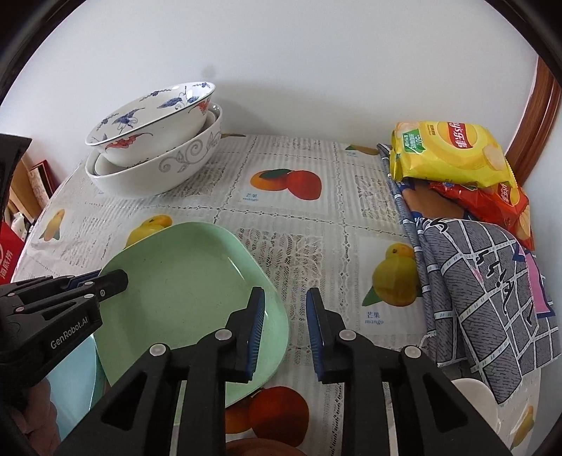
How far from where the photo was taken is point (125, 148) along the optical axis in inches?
6.20

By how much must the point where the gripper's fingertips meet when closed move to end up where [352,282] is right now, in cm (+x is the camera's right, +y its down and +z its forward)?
(5.7, 0.1, 4.9)

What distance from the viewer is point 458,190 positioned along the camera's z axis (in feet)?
0.724

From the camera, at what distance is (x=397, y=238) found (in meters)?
0.205

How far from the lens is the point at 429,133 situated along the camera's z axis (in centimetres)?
21.3

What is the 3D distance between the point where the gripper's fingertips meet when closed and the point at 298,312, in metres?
0.041

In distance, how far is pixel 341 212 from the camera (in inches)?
8.90

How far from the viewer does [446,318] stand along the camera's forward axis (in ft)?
0.430

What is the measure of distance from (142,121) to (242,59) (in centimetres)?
17.9

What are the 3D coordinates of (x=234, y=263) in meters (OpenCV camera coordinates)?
(-0.042, 0.020, 0.174)

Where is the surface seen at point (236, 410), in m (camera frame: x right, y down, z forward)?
(-0.035, 0.122, 0.116)

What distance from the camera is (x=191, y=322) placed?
14.7cm

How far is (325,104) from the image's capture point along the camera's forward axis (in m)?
0.285

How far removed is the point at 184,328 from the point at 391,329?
0.167m

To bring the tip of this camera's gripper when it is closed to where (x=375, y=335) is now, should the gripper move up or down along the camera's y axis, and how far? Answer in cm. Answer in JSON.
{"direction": "down", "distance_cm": 4.1}

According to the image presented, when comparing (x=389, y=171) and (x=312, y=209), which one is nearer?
(x=312, y=209)

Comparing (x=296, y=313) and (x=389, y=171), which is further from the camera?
(x=389, y=171)

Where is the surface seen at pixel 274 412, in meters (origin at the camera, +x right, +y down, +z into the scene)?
(-0.008, 0.122, 0.117)

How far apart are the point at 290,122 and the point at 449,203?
0.274 metres

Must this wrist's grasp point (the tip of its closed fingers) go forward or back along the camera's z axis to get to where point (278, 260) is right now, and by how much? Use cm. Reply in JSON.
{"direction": "forward", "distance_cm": 5.9}

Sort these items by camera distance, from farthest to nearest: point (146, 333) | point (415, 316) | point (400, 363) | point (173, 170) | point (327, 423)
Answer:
point (173, 170)
point (415, 316)
point (146, 333)
point (327, 423)
point (400, 363)

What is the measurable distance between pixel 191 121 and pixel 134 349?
22.5cm

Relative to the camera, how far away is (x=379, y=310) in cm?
16.5

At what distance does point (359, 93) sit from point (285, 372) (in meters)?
0.363

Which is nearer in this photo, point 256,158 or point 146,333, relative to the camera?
point 146,333

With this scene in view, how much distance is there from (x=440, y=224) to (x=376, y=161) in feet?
0.542

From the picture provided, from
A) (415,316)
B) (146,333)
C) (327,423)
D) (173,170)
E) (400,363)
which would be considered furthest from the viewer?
(173,170)
